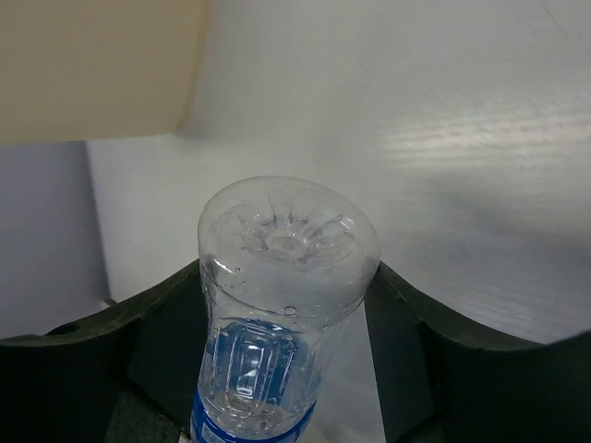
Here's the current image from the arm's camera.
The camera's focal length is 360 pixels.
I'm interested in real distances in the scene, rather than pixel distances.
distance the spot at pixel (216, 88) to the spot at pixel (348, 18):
14.7 cm.
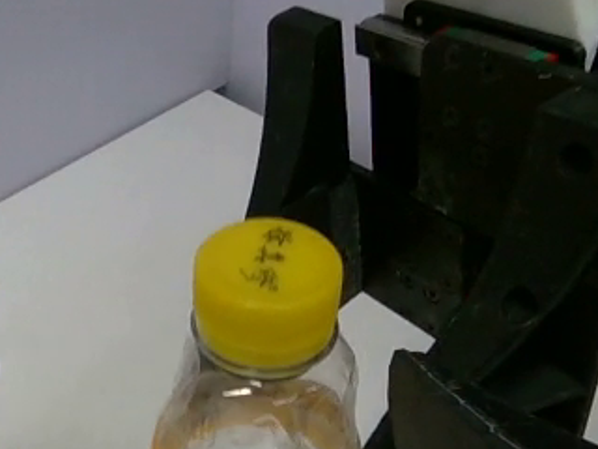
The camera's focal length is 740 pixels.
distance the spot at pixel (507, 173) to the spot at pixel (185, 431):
10.0 cm.
